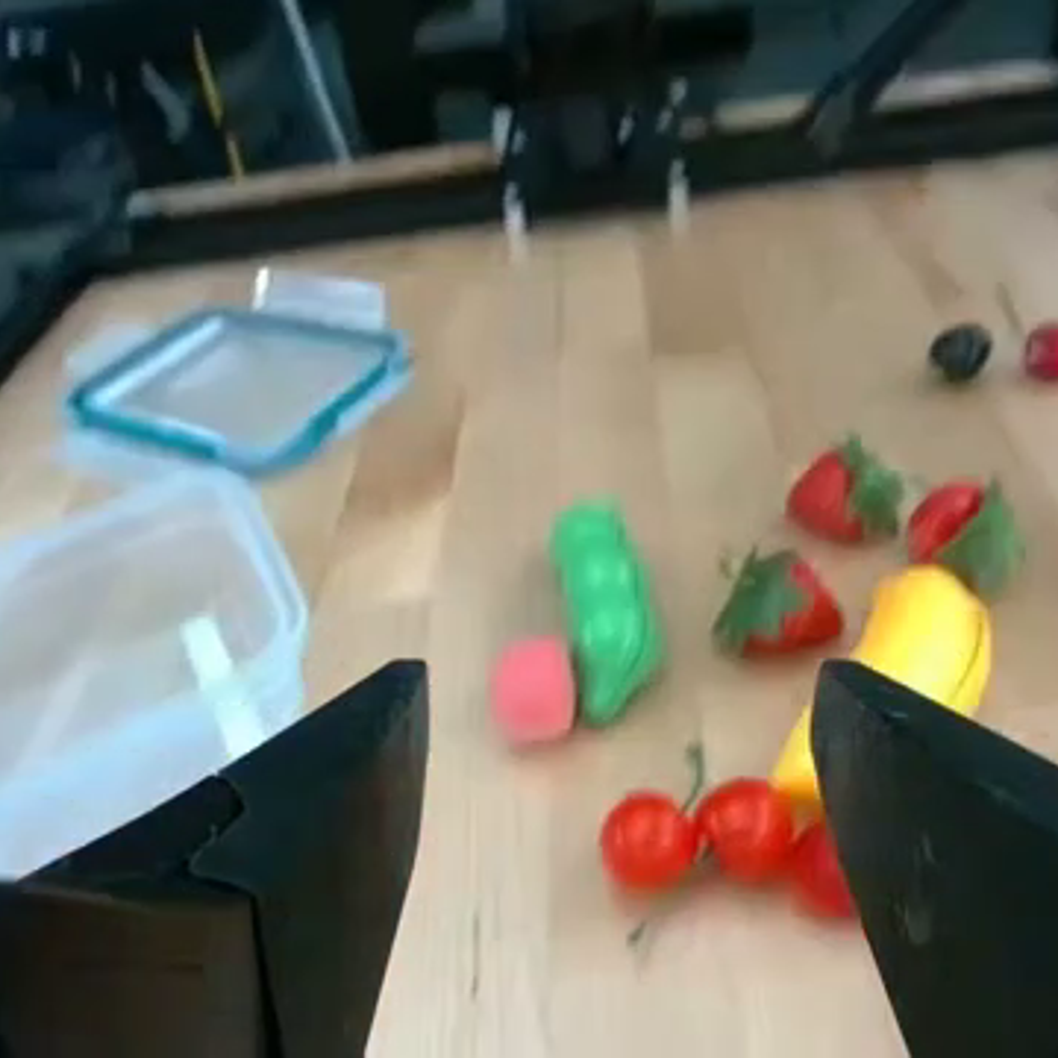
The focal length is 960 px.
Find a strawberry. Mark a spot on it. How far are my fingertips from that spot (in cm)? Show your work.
Where the fingertips would meet: pixel (629, 705), depth: about 11.0 cm
Strawberry: pixel (847, 489), depth: about 33.5 cm
Forward = object depth - fingertip depth = 33.5 - 11.0 = 22.5 cm
Right of the fingertips: about 9.8 cm
Down from the fingertips: about -3.7 cm
Straight-line distance = sqrt(forward^2 + right^2 + down^2) = sqrt(22.5^2 + 9.8^2 + (-3.7)^2) = 24.8 cm
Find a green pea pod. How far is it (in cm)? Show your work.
Pixel: (612, 621)
Edge pixels: (568, 618), (652, 603)
Apparent span = sqrt((652 - 568)^2 + (618 - 603)^2) = 85 px
True span: about 2.7 cm
Depth = focal length * true span / apparent span = 960 * 2.7 / 85 = 30.5 cm
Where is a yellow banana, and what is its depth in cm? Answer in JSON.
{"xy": [921, 648], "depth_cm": 26.7}
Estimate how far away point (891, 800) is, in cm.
8.5
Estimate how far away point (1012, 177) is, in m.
0.57
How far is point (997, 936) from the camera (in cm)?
7.0
